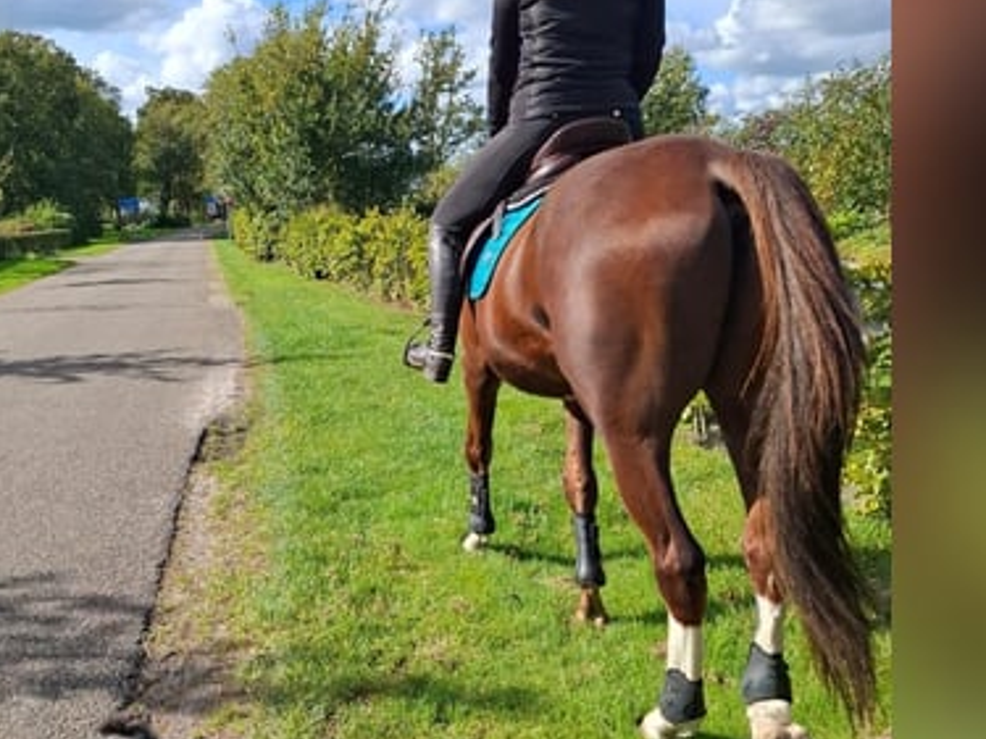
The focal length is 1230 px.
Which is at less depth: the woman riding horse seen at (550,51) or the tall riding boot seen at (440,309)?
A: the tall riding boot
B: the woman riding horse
B
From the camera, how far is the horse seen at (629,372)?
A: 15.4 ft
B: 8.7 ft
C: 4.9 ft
B
